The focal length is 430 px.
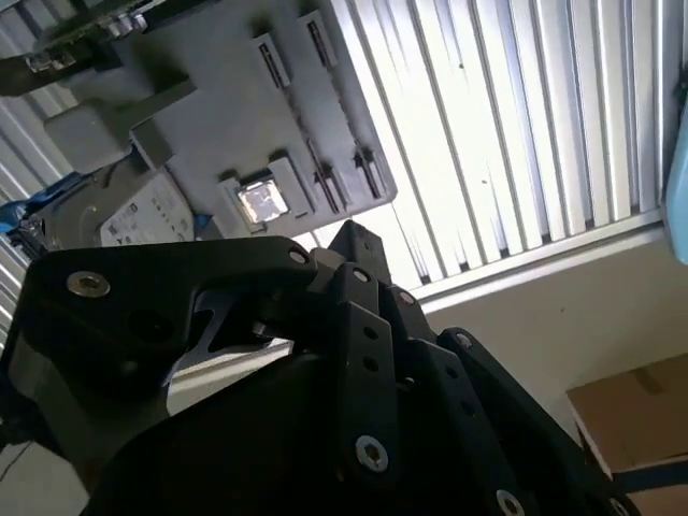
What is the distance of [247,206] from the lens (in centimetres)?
36.0

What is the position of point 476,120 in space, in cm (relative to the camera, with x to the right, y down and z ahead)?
(10.7, -11.0, 34.1)

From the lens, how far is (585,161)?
36.0 cm

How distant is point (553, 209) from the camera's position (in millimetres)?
381

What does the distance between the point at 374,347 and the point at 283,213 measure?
0.289 metres

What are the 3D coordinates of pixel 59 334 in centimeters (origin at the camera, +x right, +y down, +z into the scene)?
(-4.4, 1.2, 6.6)

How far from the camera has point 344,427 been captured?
6.4 cm

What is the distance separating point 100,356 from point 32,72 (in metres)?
0.253

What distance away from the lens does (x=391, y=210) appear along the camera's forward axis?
38.3 cm

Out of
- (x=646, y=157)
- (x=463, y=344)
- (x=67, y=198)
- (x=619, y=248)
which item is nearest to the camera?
(x=463, y=344)

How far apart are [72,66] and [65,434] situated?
282 mm

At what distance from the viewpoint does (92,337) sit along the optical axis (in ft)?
0.213

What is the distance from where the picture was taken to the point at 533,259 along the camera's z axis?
0.409 metres

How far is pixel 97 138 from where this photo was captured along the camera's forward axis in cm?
20.4

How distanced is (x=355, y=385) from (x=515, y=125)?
328 millimetres

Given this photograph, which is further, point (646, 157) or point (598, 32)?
point (646, 157)

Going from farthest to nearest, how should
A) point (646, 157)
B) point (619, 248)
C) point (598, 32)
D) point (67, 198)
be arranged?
point (619, 248) > point (646, 157) > point (598, 32) > point (67, 198)

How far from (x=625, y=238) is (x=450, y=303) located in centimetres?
17.3

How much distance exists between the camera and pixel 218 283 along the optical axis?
0.296ft

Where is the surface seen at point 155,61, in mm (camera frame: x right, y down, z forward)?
(-138, -144, 310)

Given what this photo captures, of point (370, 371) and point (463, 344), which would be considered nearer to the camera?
point (370, 371)

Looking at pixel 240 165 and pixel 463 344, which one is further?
pixel 240 165
